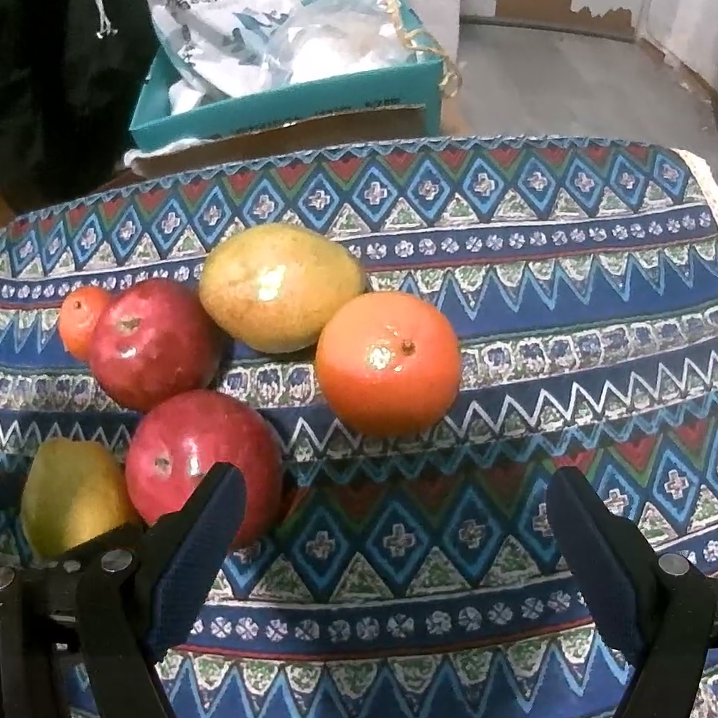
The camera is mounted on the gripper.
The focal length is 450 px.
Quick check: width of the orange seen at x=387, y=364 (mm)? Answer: Just about 64 mm.
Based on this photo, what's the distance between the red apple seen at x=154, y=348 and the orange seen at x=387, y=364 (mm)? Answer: My estimate is 109 mm.
